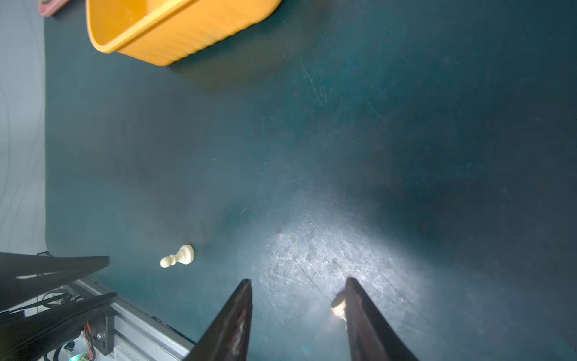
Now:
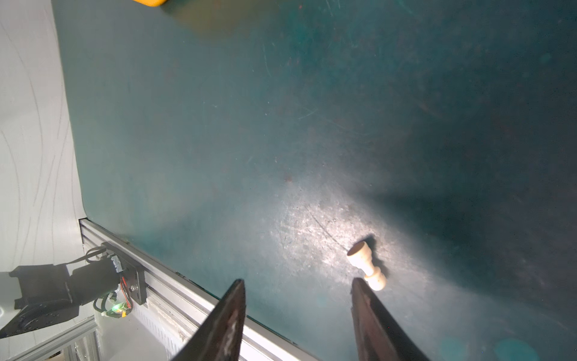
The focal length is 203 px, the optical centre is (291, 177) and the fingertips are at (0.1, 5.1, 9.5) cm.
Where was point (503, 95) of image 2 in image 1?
[443, 186]
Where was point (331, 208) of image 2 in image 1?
[317, 261]
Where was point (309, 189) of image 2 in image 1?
[298, 243]
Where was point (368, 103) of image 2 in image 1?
[348, 177]
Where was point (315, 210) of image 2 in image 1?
[303, 262]
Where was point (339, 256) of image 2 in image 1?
[324, 306]
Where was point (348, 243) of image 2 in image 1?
[331, 294]
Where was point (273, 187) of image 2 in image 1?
[265, 238]
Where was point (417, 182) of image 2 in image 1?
[387, 245]
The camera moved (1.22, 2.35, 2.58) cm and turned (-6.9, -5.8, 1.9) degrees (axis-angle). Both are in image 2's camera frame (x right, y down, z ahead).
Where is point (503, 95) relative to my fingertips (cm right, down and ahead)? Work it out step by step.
Same point in image 1: (443, 186)
Lens distortion: small, but non-square pixels can throw off triangulation
Depth by eye ≈ 9.8 cm
Right of the camera ≈ 10.3 cm
Down from the camera ≈ -3.8 cm
Offset = (right, down, depth) - fingertips = (10.3, -3.8, 9.8) - (0.1, 5.1, 9.5) = (10.2, -8.9, 0.3) cm
Would closing now pinch that exact spot? no
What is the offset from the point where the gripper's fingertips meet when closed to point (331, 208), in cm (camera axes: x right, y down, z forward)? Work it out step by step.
Same point in image 1: (317, 261)
Lens distortion: small, but non-square pixels can throw off triangulation
Depth by eye ≈ 15.3 cm
Right of the camera ≈ 3.1 cm
Down from the camera ≈ 2.2 cm
Offset = (right, down, depth) - fingertips = (3.1, 2.2, 15.3) - (0.1, 5.1, 9.5) = (3.0, -2.9, 5.8) cm
Would closing now pinch that exact spot? no
